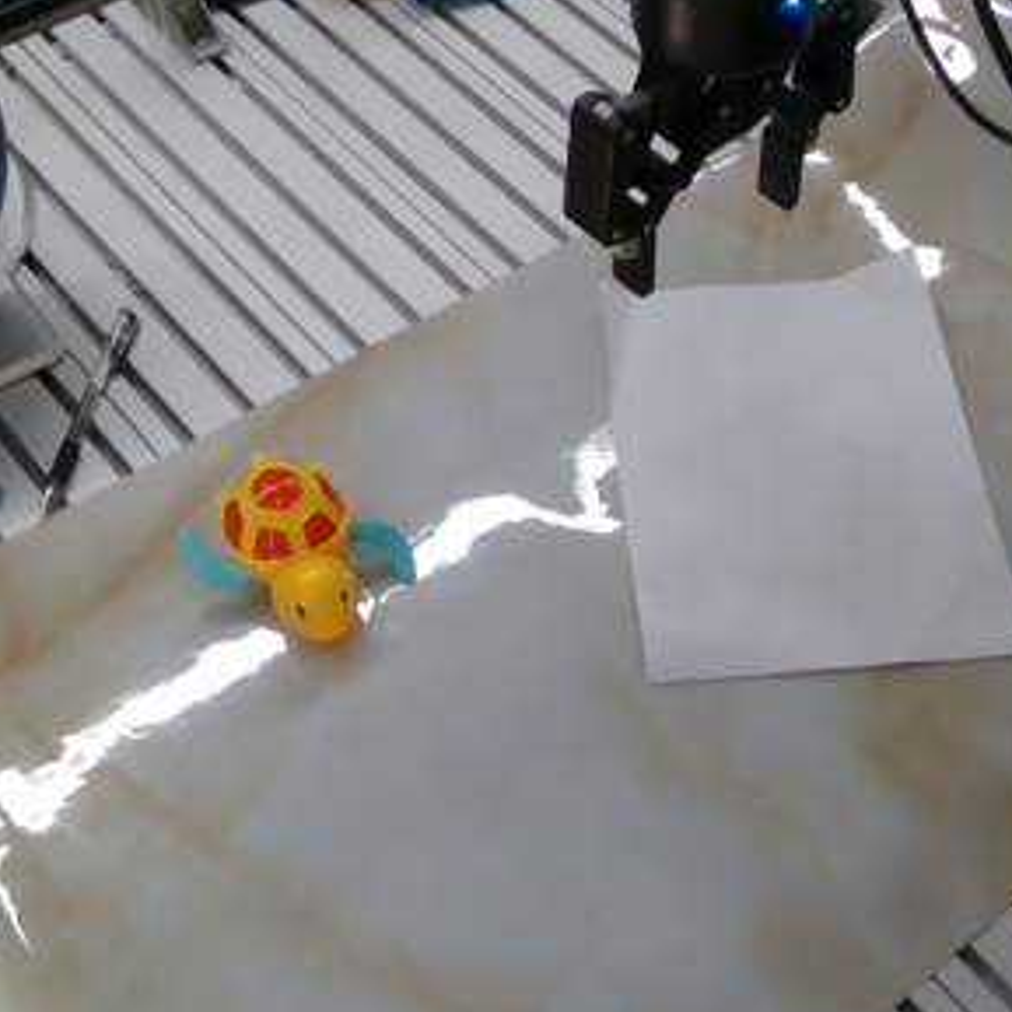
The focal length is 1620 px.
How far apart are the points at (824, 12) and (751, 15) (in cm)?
8.9
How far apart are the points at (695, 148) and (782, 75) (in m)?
0.049
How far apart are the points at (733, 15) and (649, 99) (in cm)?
5.3
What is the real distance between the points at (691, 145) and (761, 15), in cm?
6.7
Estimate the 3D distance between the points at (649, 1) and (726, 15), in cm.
3.4
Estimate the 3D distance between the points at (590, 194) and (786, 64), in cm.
10.1
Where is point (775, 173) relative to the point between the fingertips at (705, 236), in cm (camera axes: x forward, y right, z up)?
0.7, 3.3, 3.1
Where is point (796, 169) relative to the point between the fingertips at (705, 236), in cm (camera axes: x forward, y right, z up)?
-0.5, 4.2, 3.0
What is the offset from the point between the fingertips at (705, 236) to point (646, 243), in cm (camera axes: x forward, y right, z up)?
-4.9, -2.7, -1.3
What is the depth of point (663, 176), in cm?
67.7
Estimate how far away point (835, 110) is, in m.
0.734
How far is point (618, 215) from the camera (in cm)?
67.3
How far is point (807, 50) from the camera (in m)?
0.721
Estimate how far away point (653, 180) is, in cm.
68.0
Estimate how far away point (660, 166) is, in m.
0.678
